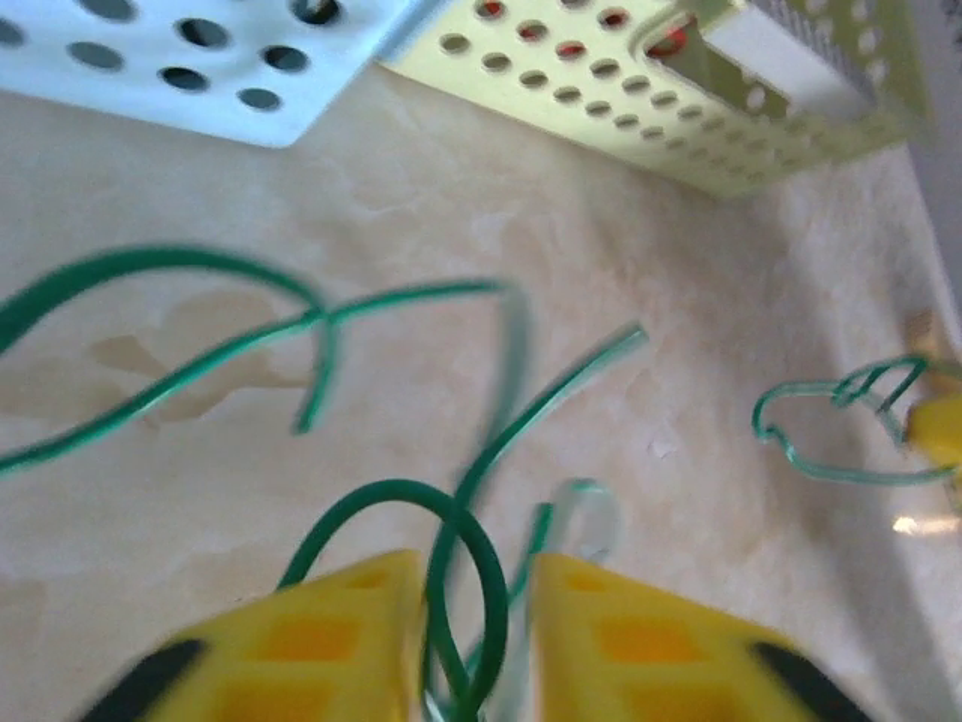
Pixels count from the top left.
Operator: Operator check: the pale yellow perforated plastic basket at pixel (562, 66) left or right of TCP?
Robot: Right for the pale yellow perforated plastic basket at pixel (562, 66).
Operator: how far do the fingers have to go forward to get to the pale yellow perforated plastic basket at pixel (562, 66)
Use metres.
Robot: Approximately 0.129 metres.
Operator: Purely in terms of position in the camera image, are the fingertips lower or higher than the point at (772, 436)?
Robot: In the camera image, the fingertips appear lower than the point at (772, 436).
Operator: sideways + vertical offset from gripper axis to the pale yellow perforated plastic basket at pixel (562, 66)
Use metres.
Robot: To line the gripper up with the pale yellow perforated plastic basket at pixel (562, 66) in its own frame, it should move 0.026 metres right and 0.075 metres up.
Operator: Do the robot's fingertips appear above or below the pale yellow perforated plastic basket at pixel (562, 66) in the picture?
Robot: In the picture, the robot's fingertips are below the pale yellow perforated plastic basket at pixel (562, 66).
